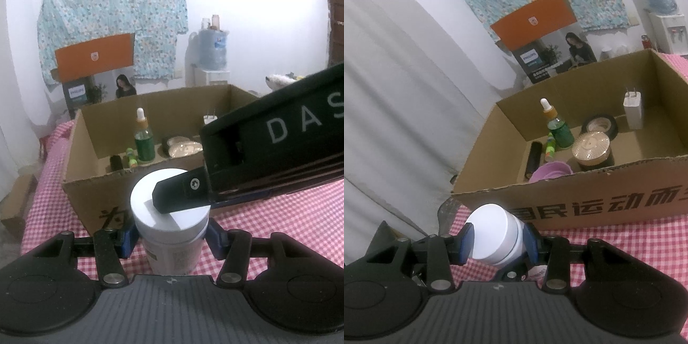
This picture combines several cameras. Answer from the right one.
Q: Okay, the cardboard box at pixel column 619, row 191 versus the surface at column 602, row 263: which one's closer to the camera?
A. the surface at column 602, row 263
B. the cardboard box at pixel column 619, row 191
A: A.
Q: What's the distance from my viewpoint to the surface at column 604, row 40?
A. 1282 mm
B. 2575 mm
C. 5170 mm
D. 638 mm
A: A.
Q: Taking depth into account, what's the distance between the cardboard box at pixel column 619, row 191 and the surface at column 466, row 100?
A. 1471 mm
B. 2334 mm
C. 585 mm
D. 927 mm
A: A.
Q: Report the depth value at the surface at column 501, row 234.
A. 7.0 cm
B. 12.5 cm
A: B.
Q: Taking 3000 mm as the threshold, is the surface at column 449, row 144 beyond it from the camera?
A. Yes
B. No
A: B.
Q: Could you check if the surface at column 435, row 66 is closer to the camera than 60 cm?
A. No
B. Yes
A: A.
